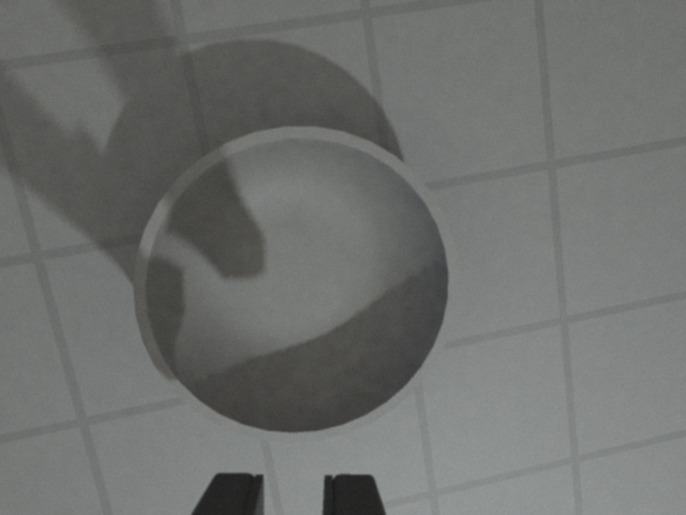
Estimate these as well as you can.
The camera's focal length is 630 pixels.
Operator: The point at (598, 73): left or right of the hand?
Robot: right
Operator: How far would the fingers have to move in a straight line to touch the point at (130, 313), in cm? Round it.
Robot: 8 cm
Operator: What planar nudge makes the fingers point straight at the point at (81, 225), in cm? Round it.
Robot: left by 6 cm, up by 6 cm
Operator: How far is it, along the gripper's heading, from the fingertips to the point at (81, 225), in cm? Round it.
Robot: 5 cm
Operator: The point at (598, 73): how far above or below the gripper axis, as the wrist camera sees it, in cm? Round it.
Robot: up by 10 cm
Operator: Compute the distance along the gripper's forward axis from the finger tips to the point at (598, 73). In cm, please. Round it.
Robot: 7 cm
